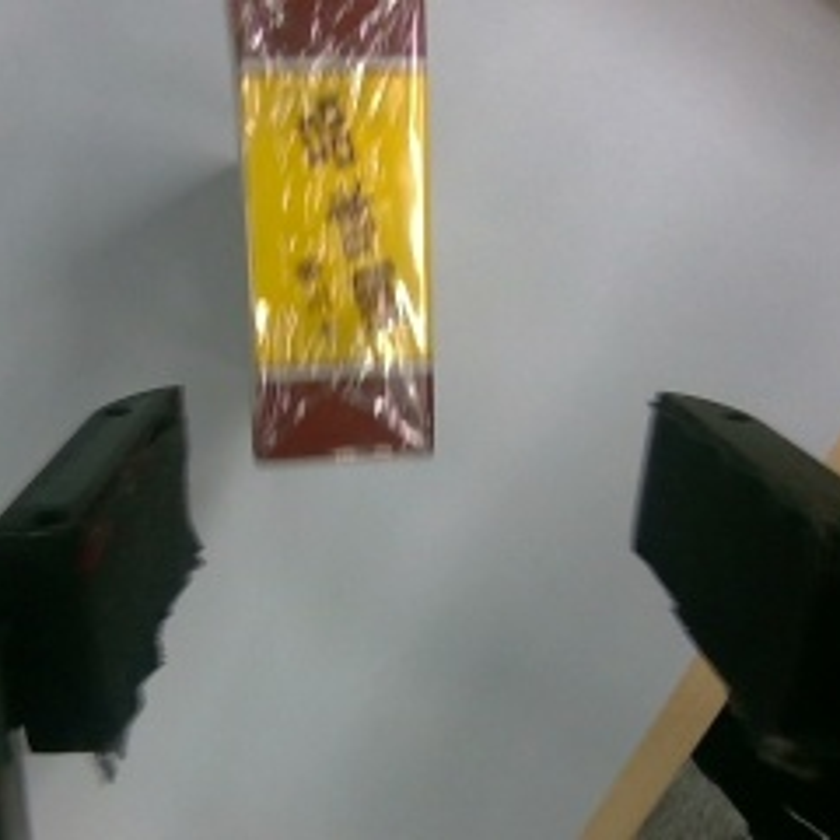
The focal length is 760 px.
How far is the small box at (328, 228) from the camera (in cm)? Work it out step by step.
True size ≈ 2.2 cm
Edge pixels: (245, 231), (427, 226)
Size in the image = √((427 − 245)² + (231 − 226)²) = 182 px
Distance = focal length × true size ÷ size in the image = 760 × 2.2 ÷ 182 = 9.2 cm
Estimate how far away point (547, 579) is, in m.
0.23
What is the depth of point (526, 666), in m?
0.24
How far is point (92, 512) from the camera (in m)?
0.07
